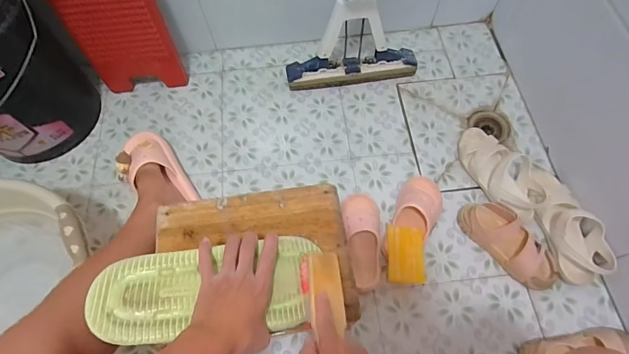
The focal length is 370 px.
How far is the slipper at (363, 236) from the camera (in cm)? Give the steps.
Opposite edges: (358, 193), (370, 290)
Actual span across the view ≈ 19.8 cm
Span in the image = sqrt((370 - 358)^2 + (290 - 193)^2) = 98 px
Distance from the camera = focal length * actual span / span in the image = 370 * 19.8 / 98 = 74.8 cm
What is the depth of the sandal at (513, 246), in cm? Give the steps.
Opposite edges: (465, 205), (552, 286)
Actual span across the view ≈ 24.5 cm
Span in the image = sqrt((552 - 465)^2 + (286 - 205)^2) = 119 px
Distance from the camera = focal length * actual span / span in the image = 370 * 24.5 / 119 = 76.2 cm
